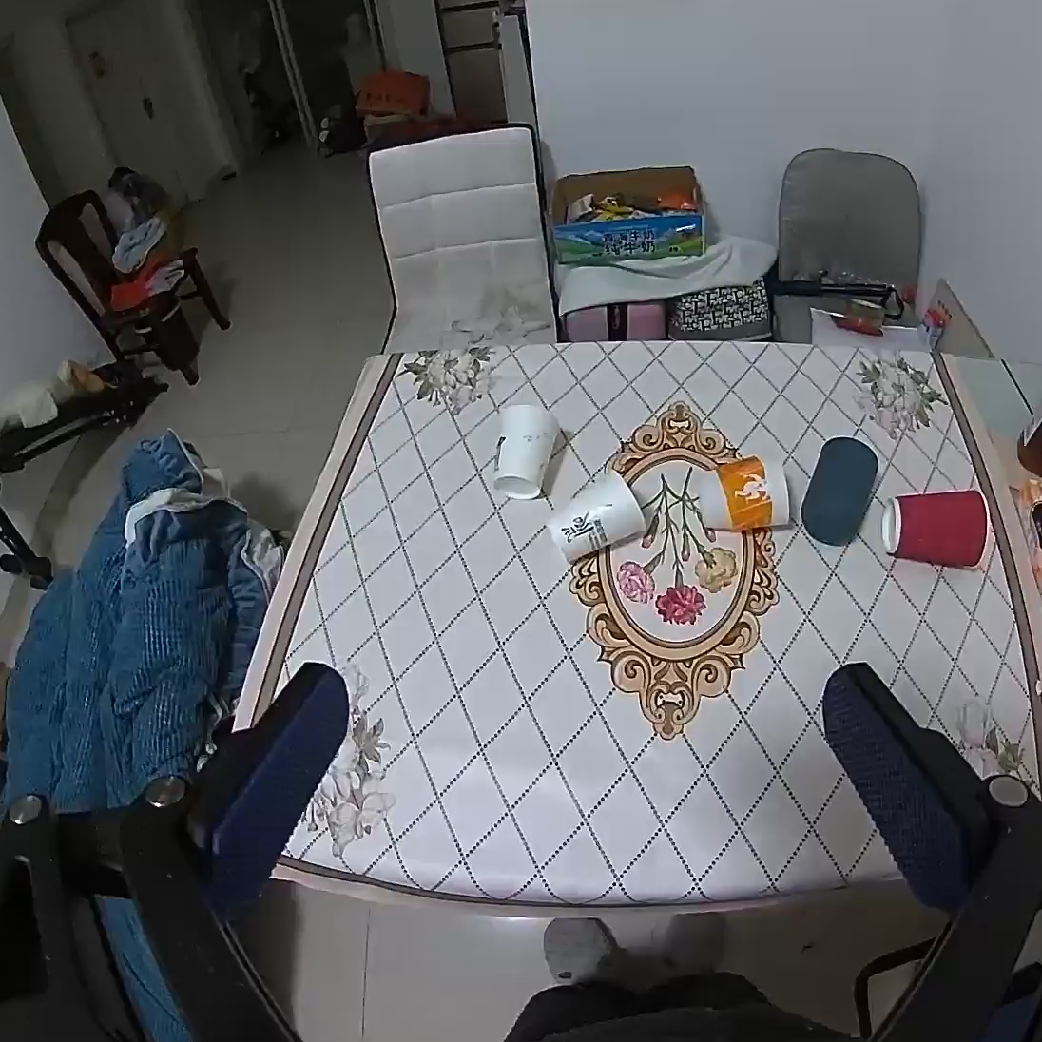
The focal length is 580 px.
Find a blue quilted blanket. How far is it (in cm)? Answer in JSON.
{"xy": [137, 646], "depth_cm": 78.6}
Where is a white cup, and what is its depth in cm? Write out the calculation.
Pixel: (528, 431)
Edges: (522, 499), (530, 405)
Span in the image = √((530 − 522)² + (499 − 405)²) = 94 px
Physical span ≈ 10.5 cm
Distance = focal length × physical span ÷ span in the image = 580 × 10.5 ÷ 94 = 64.8 cm
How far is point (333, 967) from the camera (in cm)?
84.5
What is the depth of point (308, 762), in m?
0.090
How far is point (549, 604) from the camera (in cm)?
57.8
